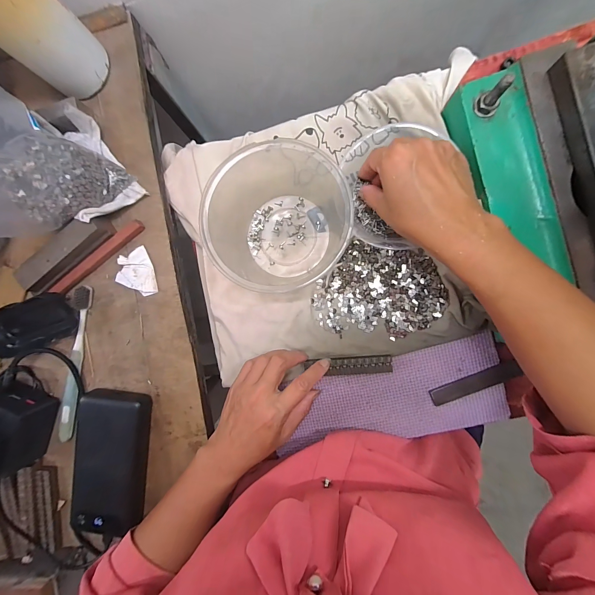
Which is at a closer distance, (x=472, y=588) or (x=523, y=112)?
(x=472, y=588)

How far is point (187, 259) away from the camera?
38.4 centimetres

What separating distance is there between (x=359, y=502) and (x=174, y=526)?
0.183 m

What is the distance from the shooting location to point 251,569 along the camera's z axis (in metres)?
0.196

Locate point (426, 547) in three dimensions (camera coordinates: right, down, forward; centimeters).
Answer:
(9.4, 18.2, 20.4)

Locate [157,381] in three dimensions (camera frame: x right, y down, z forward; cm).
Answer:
(-16.3, 9.8, 32.7)

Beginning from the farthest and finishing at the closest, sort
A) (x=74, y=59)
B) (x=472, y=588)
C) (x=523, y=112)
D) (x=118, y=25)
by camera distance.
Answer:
(x=118, y=25) → (x=74, y=59) → (x=523, y=112) → (x=472, y=588)

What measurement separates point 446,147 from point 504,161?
0.080m

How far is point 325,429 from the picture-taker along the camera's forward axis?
333 millimetres

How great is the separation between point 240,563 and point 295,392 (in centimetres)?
12.8

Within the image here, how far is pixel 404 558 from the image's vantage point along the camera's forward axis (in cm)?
19.9

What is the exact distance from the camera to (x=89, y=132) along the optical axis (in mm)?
309

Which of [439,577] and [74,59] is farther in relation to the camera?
[74,59]

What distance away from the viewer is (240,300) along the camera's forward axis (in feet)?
1.095

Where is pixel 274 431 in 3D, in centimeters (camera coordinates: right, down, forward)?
(-2.2, 12.8, 26.8)

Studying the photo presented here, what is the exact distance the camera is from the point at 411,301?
11.99 inches

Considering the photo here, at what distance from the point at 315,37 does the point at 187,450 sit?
56.5 cm

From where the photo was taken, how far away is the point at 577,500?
0.189 metres

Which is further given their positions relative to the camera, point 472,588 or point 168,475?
point 168,475

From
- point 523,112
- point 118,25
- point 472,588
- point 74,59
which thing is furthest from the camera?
point 118,25

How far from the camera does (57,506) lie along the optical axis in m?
0.334

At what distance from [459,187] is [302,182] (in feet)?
0.581

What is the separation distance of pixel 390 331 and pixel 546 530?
0.191 m
